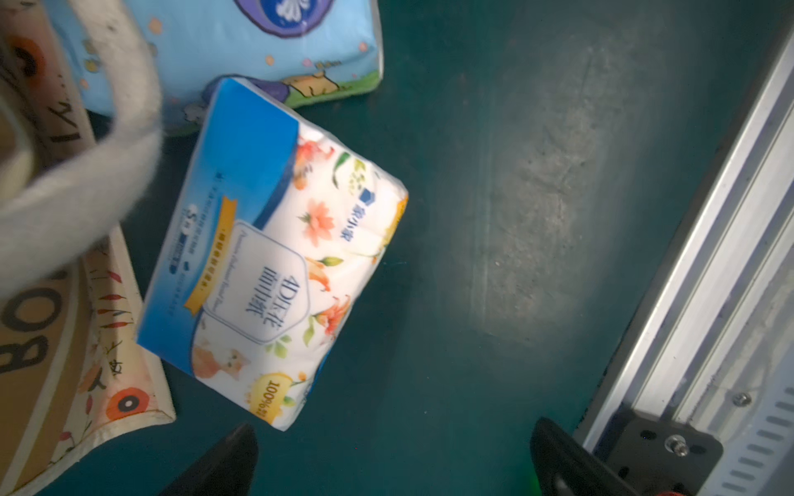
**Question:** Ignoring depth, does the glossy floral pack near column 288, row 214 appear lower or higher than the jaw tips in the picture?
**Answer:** In the picture, the glossy floral pack near column 288, row 214 appears higher than the jaw tips.

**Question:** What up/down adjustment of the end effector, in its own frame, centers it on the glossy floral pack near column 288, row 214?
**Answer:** For the arm to point straight at the glossy floral pack near column 288, row 214, its up/down shift in the gripper frame is 54 mm up.

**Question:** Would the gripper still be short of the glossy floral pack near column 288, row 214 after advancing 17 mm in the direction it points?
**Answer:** Yes

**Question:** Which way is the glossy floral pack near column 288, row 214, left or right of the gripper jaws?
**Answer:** With respect to the fingers, the glossy floral pack near column 288, row 214 is located on the left.

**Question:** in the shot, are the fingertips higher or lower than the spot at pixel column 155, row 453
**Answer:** In the shot, the fingertips appear higher than the spot at pixel column 155, row 453.

